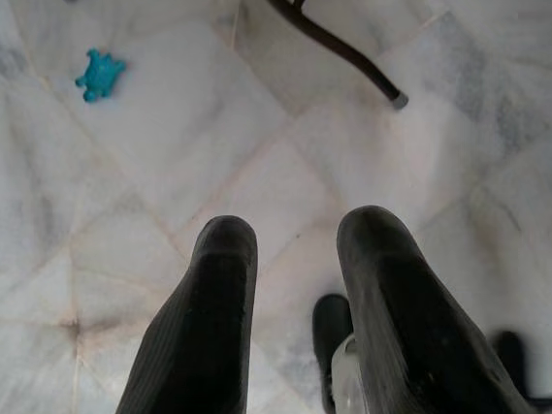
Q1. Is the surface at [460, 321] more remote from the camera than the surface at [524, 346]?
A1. no

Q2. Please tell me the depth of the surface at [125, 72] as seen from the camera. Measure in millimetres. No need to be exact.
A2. around 705 mm

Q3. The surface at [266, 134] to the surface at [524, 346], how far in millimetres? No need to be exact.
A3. around 547 mm

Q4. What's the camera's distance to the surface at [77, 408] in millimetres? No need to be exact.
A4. around 637 mm

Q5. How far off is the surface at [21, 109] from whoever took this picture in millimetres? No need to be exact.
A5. around 705 mm

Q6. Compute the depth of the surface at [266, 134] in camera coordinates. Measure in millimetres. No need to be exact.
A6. around 684 mm

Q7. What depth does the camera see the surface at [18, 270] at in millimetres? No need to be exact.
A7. around 669 mm

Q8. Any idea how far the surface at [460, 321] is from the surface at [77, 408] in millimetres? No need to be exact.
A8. around 741 mm

